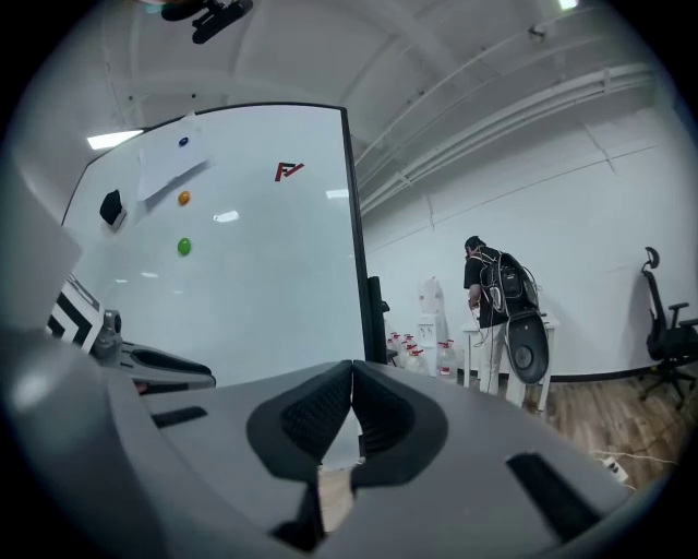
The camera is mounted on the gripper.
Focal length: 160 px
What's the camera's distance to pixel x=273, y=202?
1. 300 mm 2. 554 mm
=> 1
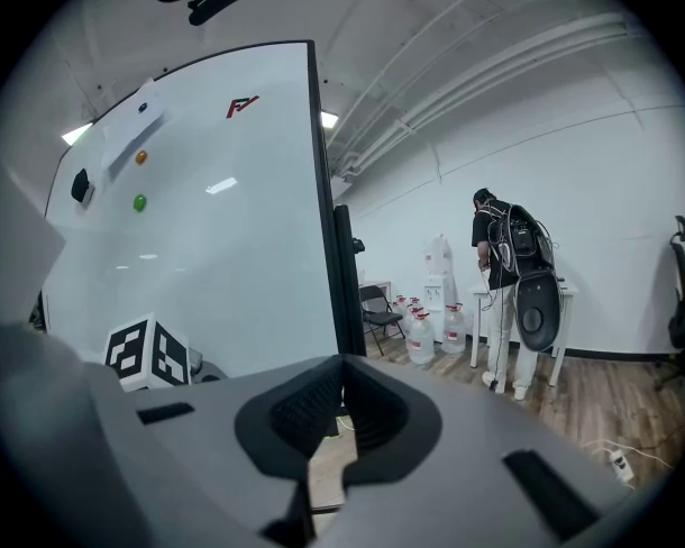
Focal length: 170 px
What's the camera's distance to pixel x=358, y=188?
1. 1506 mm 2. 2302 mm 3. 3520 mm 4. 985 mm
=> 3
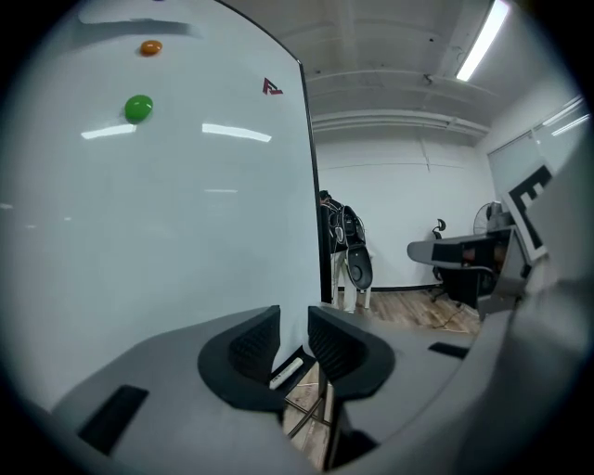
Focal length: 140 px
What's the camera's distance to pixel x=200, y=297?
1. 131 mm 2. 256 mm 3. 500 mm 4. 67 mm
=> 1
